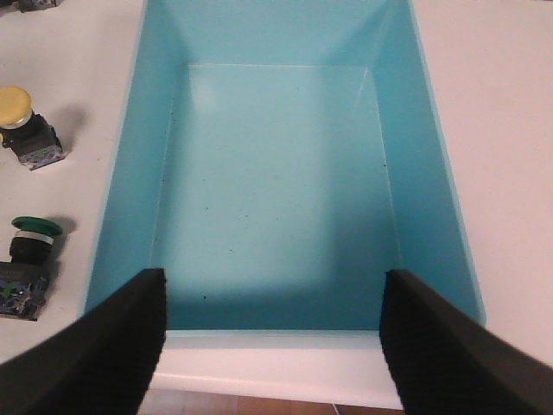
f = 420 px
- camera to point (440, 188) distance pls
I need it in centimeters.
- 30.4 cm
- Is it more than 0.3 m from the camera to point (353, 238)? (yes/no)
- Yes
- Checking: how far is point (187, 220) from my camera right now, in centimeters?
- 37.8 cm
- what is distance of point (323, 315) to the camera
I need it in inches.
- 13.6 in
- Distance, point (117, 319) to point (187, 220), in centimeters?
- 29.6 cm
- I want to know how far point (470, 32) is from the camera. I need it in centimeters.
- 51.0 cm
